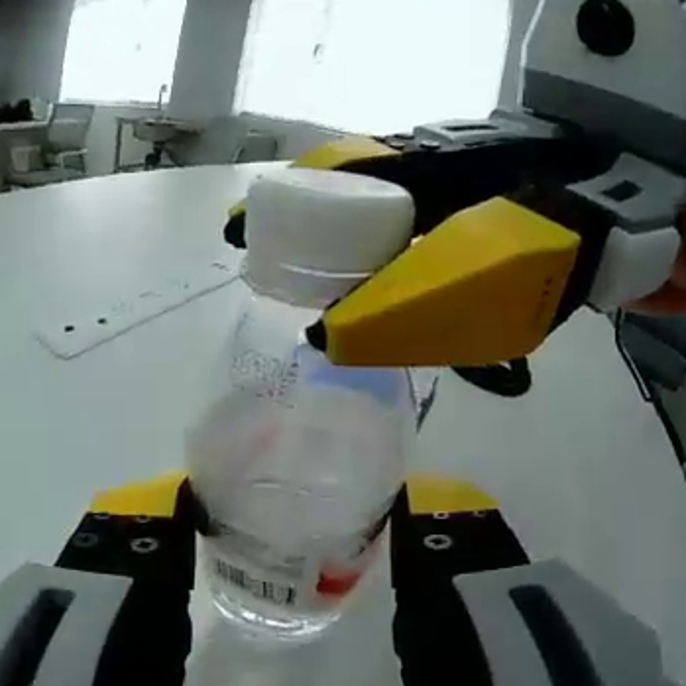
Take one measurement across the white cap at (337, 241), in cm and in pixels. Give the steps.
Physical size ≈ 2.9 cm
Edges: (245, 229), (399, 249)
Size in pixels = √((399 − 245)² + (249 − 229)²) = 155 px
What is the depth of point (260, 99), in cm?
272.8
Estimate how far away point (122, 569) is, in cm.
6.2
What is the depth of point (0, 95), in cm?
405.6
